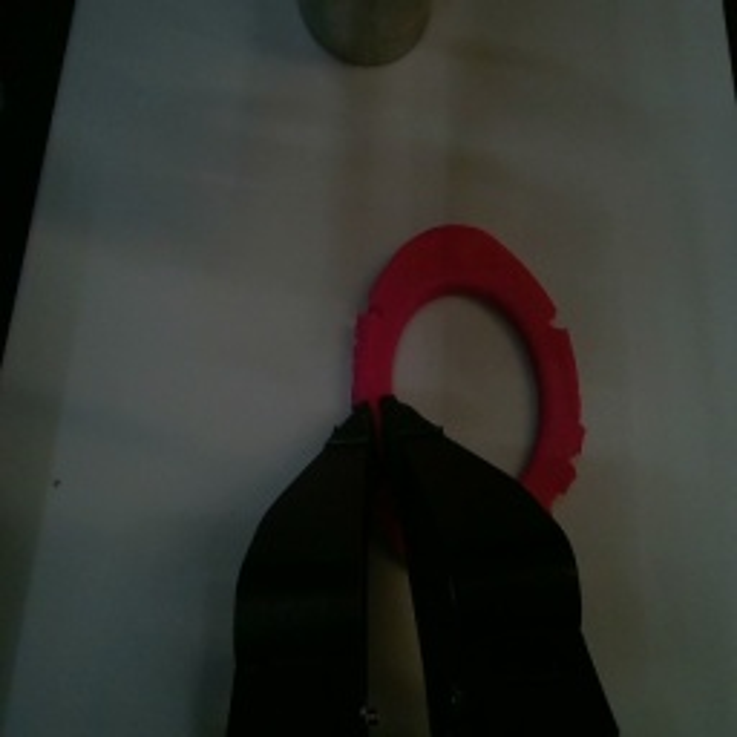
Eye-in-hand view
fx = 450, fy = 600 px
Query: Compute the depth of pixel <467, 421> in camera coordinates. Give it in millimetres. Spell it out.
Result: One hundred forty-four millimetres.
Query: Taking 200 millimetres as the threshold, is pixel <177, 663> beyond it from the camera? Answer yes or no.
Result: No.
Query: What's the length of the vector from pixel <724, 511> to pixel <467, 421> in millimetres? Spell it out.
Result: Ninety-one millimetres.
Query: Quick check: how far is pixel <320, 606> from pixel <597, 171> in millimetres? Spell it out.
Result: One hundred fifty-nine millimetres.
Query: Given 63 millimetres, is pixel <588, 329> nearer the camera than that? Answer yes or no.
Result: No.
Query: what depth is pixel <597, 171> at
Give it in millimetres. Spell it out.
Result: One hundred sixty-eight millimetres.
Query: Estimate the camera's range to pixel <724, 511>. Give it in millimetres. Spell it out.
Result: One hundred fifty millimetres.
